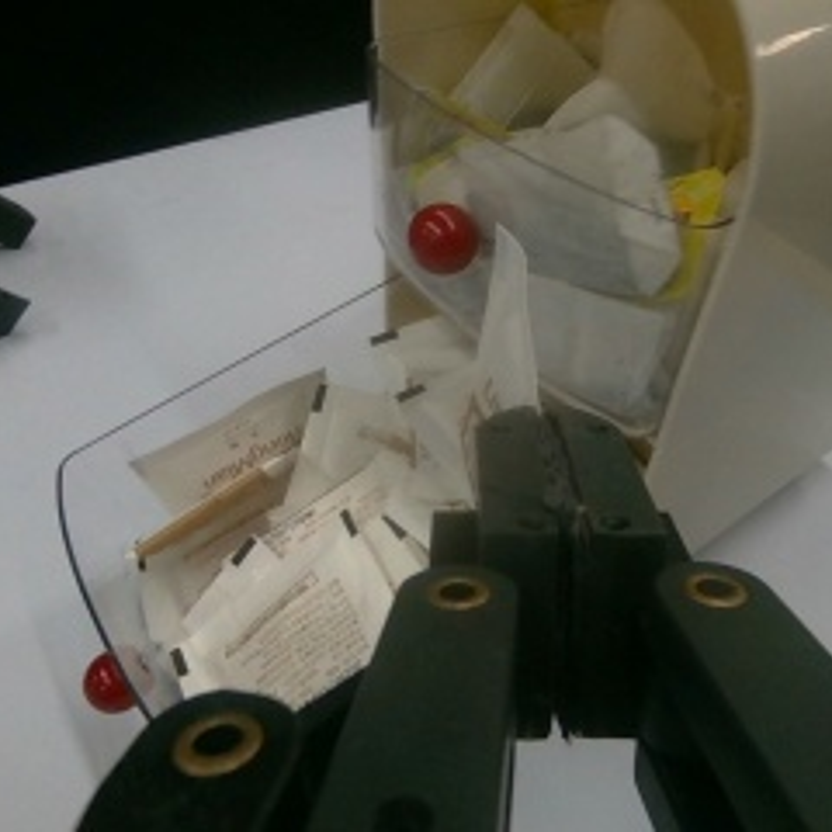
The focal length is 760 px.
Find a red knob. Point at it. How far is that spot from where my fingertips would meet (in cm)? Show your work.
Where the fingertips would meet: pixel (529, 459), depth: about 11.2 cm
Red knob: pixel (445, 237), depth: about 17.8 cm
Ahead = object depth - fingertip depth = 17.8 - 11.2 = 6.6 cm
Right of the fingertips: about -1.5 cm
Down from the fingertips: about -4.9 cm
Straight-line distance = sqrt(ahead^2 + right^2 + down^2) = sqrt(6.6^2 + (-1.5)^2 + (-4.9)^2) = 8.4 cm
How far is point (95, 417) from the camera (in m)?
0.320
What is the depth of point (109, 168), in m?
0.476
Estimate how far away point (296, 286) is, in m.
0.398
